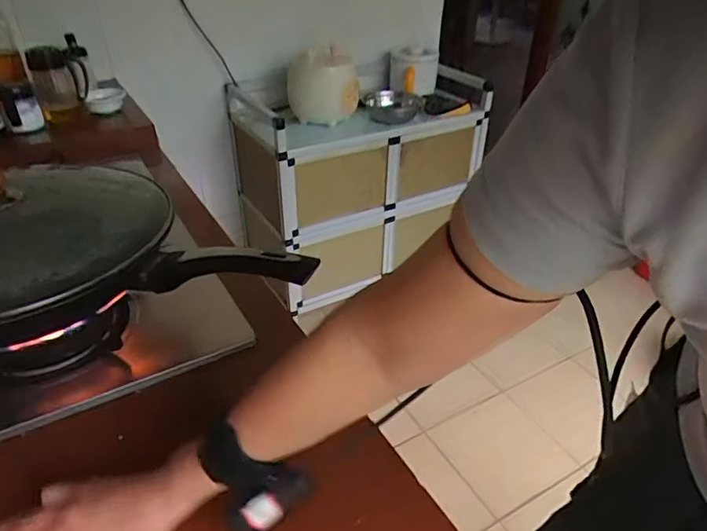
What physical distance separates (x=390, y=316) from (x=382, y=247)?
1470 mm

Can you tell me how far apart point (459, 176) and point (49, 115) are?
1283 mm

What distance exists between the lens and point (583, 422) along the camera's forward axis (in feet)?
4.597

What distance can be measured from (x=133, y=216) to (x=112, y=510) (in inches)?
15.14

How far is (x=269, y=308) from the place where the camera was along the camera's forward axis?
686mm

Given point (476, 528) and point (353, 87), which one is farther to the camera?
point (353, 87)

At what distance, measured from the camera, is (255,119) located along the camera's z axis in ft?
5.283

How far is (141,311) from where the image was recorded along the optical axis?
0.655 meters

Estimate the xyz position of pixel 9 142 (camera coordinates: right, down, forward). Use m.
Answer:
(-0.774, -0.276, 1.158)

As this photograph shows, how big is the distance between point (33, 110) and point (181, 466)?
3.361 feet

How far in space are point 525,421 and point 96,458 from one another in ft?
3.685

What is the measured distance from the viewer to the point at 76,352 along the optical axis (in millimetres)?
602

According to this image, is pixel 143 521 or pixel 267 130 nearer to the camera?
pixel 143 521

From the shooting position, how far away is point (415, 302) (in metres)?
0.335

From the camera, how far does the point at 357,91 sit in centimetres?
158.9

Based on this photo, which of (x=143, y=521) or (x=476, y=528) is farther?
(x=476, y=528)

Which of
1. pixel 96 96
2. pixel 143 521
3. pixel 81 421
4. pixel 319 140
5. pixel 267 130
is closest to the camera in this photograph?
pixel 143 521

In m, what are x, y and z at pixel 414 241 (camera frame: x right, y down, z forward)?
(0.221, -0.087, 1.873)

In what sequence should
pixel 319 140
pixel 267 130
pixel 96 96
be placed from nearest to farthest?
pixel 96 96, pixel 319 140, pixel 267 130

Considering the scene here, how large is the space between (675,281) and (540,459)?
133.2 centimetres

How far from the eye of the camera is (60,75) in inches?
47.40

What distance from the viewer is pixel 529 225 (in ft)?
0.767

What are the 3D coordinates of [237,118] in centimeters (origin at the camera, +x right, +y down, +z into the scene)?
(-39.9, -50.8, 177.7)
